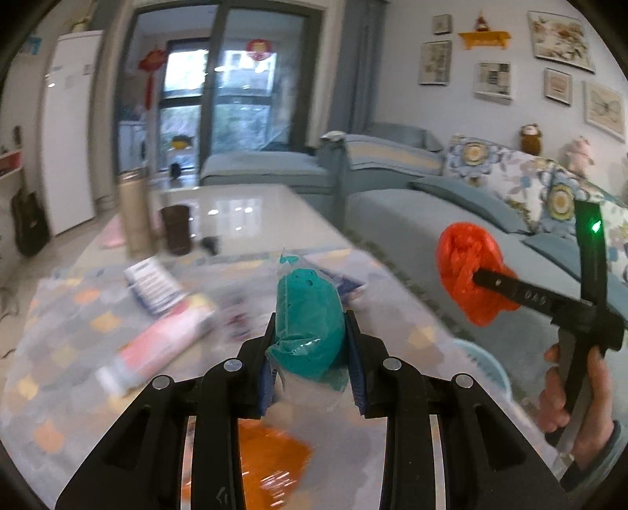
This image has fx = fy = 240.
**How far into the scene is point 436,270, counting from the camera?
a) 69.5 cm
b) 130.3 cm**
a) 69.5 cm

**Point 421,184 closer than point 331,341?
a) No
b) Yes**
a) No

**What's the distance to point 428,66 from the camera position?
a) 133.2 cm
b) 269.4 cm
c) 65.9 cm
d) 32.6 cm**
a) 133.2 cm

**Which of point 486,322 and point 468,103 is at the greater distance from the camera?
a) point 468,103
b) point 486,322**
a) point 468,103

